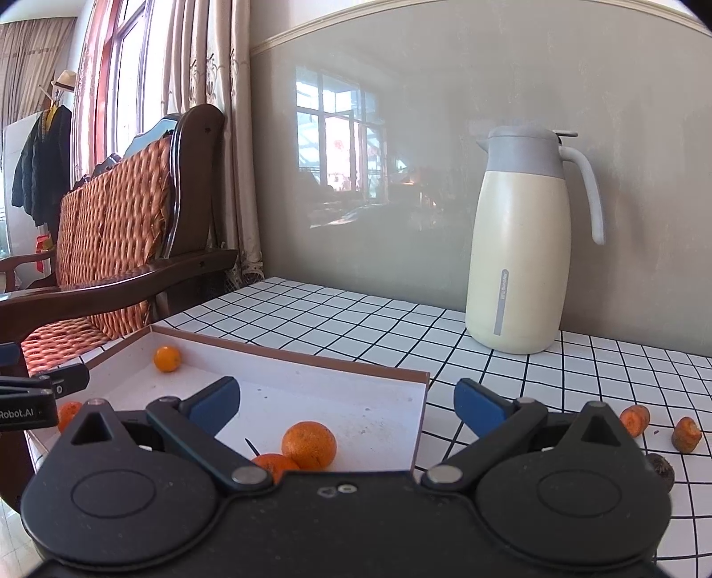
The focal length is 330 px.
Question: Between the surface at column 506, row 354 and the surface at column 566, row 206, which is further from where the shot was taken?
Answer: the surface at column 506, row 354

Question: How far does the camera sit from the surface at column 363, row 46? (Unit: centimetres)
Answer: ~48 centimeters

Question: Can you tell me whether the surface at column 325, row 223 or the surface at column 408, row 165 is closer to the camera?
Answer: the surface at column 408, row 165

